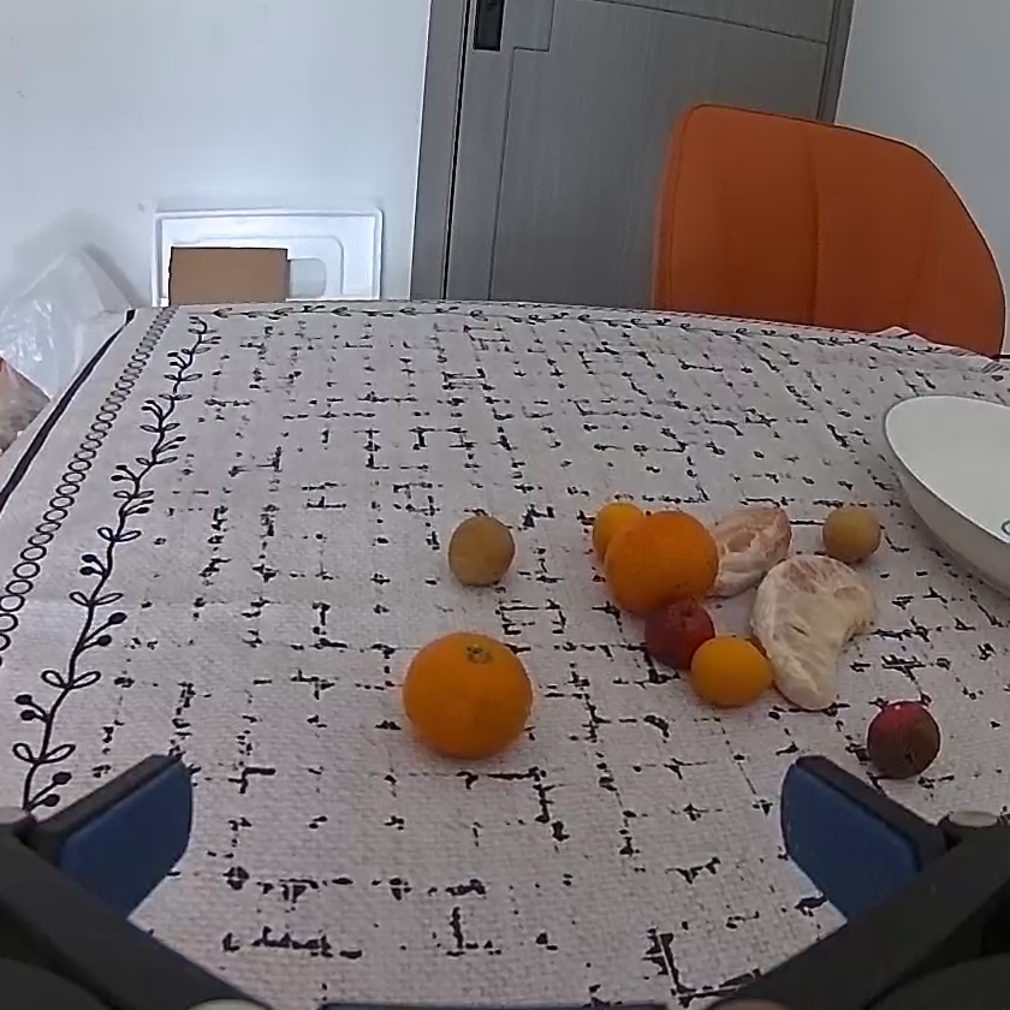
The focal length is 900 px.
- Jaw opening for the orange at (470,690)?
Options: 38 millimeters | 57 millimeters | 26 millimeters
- 38 millimeters
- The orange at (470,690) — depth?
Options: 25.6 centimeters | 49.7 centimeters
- 25.6 centimeters
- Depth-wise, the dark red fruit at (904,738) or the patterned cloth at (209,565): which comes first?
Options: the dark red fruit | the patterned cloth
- the dark red fruit
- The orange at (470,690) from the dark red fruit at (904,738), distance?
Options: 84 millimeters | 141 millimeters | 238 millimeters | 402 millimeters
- 141 millimeters
